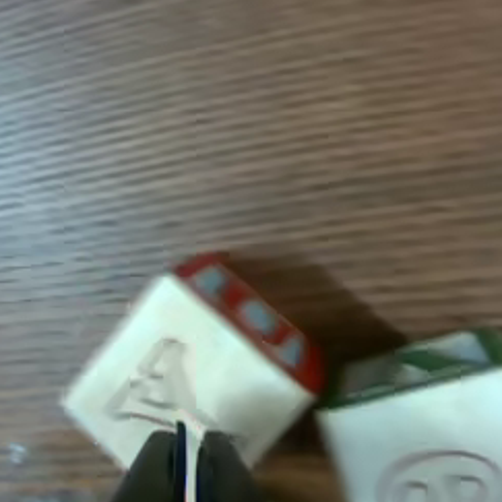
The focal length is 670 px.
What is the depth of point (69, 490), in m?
0.145
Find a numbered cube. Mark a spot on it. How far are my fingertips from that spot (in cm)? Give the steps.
Where the fingertips would meet: at (188, 463), depth ≈ 9.5 cm
Numbered cube: at (203, 362), depth ≈ 10.4 cm
Ahead = object depth − fingertip depth = 10.4 − 9.5 = 0.9 cm
Right of the fingertips ≈ 0.2 cm
Down from the fingertips ≈ -1.2 cm
Total distance = √(ahead² + right² + down²) = √(0.9² + 0.2² + (-1.2)²) = 1.5 cm
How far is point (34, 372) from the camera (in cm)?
14.6
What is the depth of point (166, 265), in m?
0.137
